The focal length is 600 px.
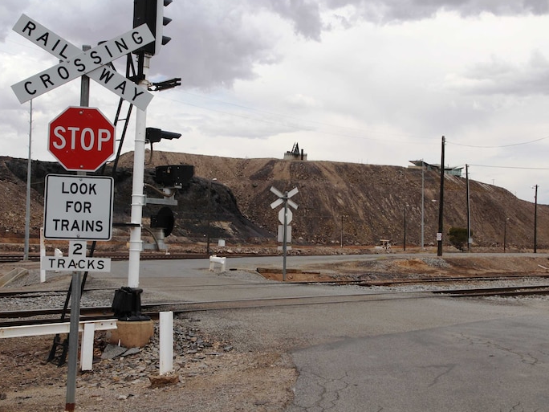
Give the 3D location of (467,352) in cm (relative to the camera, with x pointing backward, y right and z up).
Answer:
(-859, 279, -211)

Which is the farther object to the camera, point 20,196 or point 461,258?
point 20,196

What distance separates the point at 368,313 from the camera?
13015 mm

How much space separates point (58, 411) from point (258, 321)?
5.94m

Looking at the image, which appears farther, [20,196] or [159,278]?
[20,196]

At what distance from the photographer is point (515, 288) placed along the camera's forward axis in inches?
845

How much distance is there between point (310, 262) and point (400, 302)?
853 inches

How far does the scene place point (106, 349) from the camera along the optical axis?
362 inches

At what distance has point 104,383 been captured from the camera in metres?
7.73

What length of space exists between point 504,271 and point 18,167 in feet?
194

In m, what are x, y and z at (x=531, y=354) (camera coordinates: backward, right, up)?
(-8.45, 3.67, -2.12)

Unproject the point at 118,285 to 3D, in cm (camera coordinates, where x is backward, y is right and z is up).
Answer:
(-1935, -496, -253)

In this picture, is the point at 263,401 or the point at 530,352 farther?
the point at 530,352

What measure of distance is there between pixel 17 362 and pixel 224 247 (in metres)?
52.2

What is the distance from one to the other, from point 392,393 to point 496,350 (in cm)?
305

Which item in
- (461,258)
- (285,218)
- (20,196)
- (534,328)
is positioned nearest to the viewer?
(534,328)

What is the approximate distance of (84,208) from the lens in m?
5.50

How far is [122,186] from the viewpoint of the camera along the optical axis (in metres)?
78.1

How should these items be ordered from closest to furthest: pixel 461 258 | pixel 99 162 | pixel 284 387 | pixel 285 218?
pixel 99 162
pixel 284 387
pixel 285 218
pixel 461 258

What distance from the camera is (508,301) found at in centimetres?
1769

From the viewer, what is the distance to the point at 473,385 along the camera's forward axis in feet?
22.0

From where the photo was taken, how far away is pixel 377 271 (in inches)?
1259

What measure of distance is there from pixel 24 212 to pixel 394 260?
146 ft
